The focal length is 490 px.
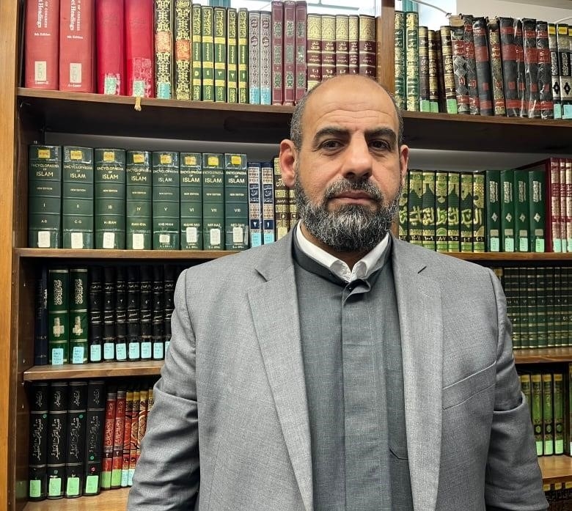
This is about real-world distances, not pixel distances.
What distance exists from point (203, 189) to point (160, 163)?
0.15 m

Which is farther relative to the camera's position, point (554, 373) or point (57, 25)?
point (554, 373)

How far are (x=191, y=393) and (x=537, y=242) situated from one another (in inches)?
50.2

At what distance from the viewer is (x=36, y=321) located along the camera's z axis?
1.40 meters

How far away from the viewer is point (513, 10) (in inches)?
79.4

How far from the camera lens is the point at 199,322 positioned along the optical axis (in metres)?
1.03

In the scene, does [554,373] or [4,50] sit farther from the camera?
[554,373]

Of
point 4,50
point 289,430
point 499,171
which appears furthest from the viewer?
point 499,171

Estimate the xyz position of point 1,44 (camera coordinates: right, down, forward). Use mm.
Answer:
(-754, -559, 1284)

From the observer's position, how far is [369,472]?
2.93 ft

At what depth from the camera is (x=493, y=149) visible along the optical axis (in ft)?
6.35

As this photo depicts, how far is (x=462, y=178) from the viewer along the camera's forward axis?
1.63 meters

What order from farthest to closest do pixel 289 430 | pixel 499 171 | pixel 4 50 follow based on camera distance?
pixel 499 171, pixel 4 50, pixel 289 430

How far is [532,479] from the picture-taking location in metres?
1.01

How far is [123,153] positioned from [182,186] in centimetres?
19

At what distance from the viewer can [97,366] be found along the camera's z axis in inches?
54.9

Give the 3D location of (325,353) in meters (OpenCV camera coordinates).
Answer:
(0.08, 0.20, 0.98)

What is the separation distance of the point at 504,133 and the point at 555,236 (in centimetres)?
39

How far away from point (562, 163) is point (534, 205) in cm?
18

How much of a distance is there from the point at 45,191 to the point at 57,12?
19.7 inches

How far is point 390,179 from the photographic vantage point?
1.08 m

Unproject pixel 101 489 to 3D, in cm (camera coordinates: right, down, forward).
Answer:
(-55, 70, 145)
